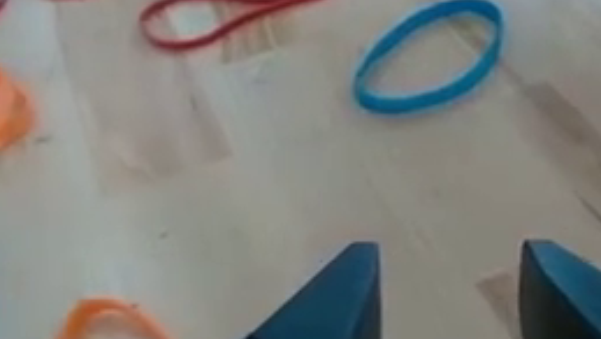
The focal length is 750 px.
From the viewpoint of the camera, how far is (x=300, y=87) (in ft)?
0.890

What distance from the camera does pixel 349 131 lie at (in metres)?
0.253

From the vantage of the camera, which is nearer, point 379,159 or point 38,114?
point 379,159

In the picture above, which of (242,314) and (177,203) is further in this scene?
(177,203)

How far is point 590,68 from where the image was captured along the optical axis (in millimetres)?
262

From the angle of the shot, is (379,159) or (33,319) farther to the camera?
(379,159)

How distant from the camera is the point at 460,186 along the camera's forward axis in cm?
23.0

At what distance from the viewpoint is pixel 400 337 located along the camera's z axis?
0.196m

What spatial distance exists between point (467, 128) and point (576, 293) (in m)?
0.168

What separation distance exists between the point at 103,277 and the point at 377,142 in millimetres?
93

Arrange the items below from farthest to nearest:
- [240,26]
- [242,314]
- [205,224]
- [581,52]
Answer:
[240,26]
[581,52]
[205,224]
[242,314]

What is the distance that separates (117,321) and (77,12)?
15.7 centimetres

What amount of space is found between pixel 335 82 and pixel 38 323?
0.408 ft

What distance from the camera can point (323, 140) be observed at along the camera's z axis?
25.1 cm

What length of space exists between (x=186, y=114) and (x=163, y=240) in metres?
0.056

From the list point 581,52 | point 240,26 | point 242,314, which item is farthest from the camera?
point 240,26

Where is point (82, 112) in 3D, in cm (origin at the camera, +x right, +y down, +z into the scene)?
(-7.5, -2.0, 27.5)

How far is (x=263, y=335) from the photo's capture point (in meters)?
0.077

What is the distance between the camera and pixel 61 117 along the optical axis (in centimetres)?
27.4

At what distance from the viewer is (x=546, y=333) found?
0.298 ft

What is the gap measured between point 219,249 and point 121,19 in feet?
0.429

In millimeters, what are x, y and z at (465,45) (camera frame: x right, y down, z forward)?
(62, -47, 279)

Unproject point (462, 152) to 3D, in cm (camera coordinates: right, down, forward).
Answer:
(5.3, -0.6, 24.0)
